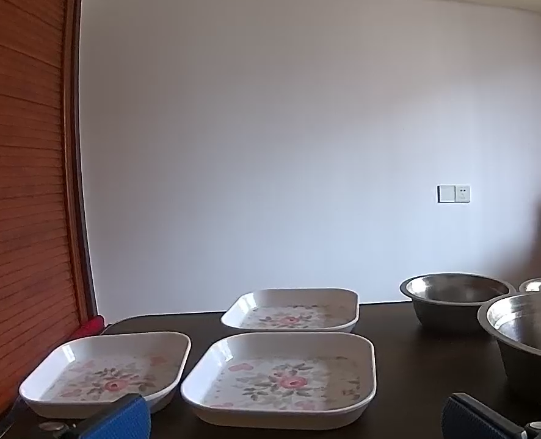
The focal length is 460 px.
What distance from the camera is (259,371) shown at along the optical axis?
1.236 feet

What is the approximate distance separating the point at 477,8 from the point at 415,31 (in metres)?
0.37

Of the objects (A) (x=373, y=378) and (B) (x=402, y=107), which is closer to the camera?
(A) (x=373, y=378)

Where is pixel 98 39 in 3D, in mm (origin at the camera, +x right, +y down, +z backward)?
(-908, -982, -2165)

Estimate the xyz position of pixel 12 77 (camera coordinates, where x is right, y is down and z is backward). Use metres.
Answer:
(-0.627, -0.371, -0.948)

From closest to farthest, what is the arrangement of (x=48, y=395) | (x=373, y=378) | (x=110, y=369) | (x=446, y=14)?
(x=373, y=378)
(x=48, y=395)
(x=110, y=369)
(x=446, y=14)

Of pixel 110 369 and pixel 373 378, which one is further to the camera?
pixel 110 369

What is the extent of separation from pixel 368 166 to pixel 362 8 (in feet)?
2.62

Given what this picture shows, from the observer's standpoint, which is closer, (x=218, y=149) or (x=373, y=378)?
(x=373, y=378)

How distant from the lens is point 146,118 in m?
2.17

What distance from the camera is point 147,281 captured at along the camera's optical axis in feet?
7.30

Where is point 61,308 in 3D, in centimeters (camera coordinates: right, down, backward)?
(-58.0, 22.5, -114.8)

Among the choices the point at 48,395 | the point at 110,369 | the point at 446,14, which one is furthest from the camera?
the point at 446,14

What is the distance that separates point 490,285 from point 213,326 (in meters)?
0.32

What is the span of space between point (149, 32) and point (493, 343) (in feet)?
7.28

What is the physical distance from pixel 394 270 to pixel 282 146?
78.5 cm

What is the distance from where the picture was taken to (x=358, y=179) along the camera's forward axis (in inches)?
82.11

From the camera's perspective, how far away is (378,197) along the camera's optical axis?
81.95 inches

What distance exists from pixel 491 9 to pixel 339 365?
88.59 inches

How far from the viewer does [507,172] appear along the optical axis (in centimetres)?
199.8

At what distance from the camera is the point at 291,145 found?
2.11m

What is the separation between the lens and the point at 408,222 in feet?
6.80

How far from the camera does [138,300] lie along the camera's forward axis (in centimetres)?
224.0
